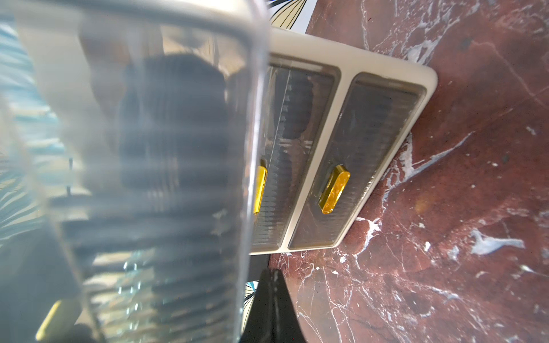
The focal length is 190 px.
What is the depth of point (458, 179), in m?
0.137
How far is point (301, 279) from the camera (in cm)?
36.9
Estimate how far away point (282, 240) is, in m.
0.219
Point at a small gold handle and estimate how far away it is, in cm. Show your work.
Position in the image: (340, 175)
Edges: (321, 211), (344, 167)
Size in the image = sqrt((344 - 321)^2 + (211 - 167)^2) = 50 px
True size: about 4.7 cm
Distance from the camera = focal length * true size / size in the image = 190 * 4.7 / 50 = 17.9 cm
